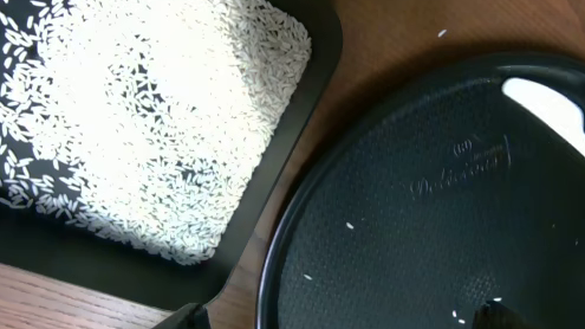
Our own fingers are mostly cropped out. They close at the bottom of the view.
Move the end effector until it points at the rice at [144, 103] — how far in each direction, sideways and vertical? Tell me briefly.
Go 11.0 cm to the left and 2.0 cm up.

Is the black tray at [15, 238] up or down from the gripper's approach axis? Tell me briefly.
It's down.

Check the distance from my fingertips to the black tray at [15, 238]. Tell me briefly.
20.2 cm away.

